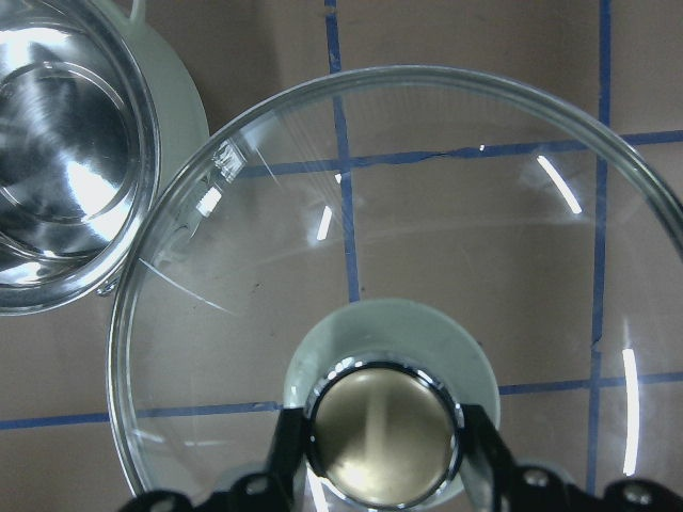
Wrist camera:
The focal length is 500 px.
Please tell me the depth of the beige-gold knob at 381,433 as seen from the camera. The depth is 14.7 cm.
Who's farther from the camera here, the spot at 505,66 or the spot at 154,292? The spot at 505,66 is the more distant one.
Camera-wise, the spot at 476,79 or the spot at 465,114, which is closer? That would be the spot at 476,79.
